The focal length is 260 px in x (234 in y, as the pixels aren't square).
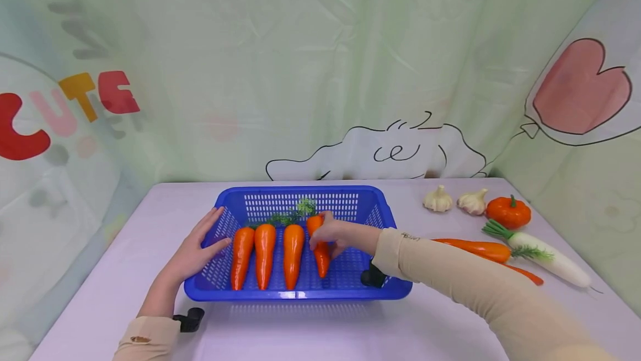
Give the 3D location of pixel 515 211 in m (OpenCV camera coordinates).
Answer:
(0.428, 0.076, 0.599)

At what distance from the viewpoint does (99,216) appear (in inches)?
20.72

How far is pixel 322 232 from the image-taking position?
17.24 inches

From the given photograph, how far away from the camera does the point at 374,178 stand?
76.1cm

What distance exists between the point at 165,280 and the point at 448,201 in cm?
60.0

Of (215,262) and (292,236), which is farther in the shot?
(292,236)

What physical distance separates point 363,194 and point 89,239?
0.565 meters

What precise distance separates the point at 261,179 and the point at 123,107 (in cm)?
37.4

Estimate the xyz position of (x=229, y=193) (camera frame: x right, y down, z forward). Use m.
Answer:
(-0.194, 0.032, 0.557)

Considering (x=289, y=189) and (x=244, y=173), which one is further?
(x=244, y=173)

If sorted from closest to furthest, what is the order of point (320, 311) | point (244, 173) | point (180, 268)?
point (180, 268) → point (320, 311) → point (244, 173)

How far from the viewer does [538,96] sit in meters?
0.667

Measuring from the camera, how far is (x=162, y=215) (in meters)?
0.638

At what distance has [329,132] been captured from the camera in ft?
2.074

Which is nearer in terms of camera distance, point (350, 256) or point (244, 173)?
point (350, 256)

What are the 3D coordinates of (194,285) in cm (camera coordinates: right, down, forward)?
(-19.3, 17.7, 39.2)

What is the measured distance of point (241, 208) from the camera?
0.582 meters

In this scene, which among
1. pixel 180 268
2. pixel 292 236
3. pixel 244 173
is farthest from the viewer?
pixel 244 173

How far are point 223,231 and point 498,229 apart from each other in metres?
0.581

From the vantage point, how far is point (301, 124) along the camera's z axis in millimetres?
615

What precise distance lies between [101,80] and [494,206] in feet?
2.958

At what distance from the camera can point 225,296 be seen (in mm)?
435

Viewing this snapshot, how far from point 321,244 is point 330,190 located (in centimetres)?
13.3
